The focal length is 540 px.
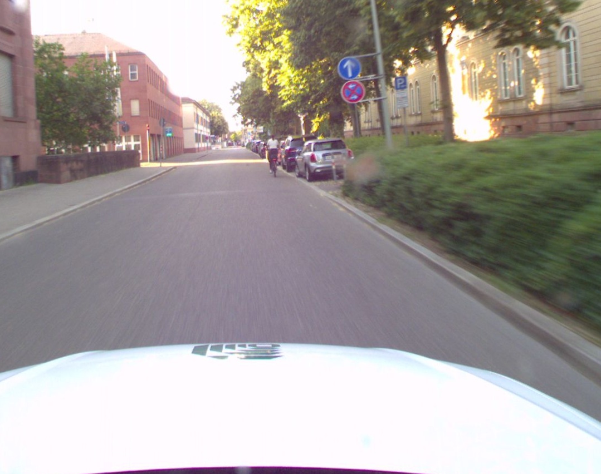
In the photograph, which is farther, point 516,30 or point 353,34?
point 353,34

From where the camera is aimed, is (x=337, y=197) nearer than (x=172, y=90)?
Yes

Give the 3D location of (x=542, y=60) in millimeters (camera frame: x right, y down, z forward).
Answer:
(13883, -10293, 32337)

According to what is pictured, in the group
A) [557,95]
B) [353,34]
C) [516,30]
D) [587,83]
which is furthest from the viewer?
[557,95]

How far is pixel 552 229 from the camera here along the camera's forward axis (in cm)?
555

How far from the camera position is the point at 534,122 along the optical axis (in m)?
35.1

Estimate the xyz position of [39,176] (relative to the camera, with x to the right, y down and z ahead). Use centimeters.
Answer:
(-1003, -226, 1944)

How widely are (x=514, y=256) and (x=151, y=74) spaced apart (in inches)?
1825

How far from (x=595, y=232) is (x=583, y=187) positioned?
1.11m

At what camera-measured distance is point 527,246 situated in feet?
18.6

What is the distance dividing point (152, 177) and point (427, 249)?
20174mm

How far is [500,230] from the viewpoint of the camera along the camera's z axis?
5.85 metres

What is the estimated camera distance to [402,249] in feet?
25.6

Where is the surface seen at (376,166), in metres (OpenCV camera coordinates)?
(1.50, -1.51, 11.50)

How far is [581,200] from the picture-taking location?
5.59 m

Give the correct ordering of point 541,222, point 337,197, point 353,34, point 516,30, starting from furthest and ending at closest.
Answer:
1. point 353,34
2. point 516,30
3. point 337,197
4. point 541,222

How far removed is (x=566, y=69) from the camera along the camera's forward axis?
30.8 m

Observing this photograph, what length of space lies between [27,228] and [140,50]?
3779cm

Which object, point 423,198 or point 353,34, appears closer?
point 423,198

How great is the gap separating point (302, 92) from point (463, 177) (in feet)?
96.3

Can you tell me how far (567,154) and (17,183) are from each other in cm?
1679

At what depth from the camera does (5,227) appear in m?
9.92

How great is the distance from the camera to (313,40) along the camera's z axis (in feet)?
73.1
